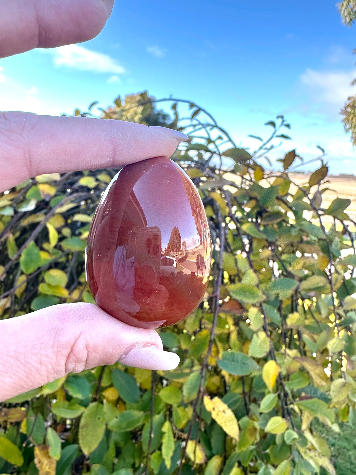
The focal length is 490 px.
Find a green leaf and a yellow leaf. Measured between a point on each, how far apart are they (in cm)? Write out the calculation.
Green leaf: at (91, 427), depth ≈ 44.1 cm
Yellow leaf: at (222, 415), depth ≈ 40.3 cm
Offset across the image ≈ 11.7 cm
Depth offset = 44.1 - 40.3 = 3.8 cm
Total distance = sqrt(offset across the image^2 + depth offset^2) = sqrt(11.7^2 + 3.8^2) = 12.3 cm
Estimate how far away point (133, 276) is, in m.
0.343
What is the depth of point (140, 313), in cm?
35.4
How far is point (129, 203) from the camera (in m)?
0.345
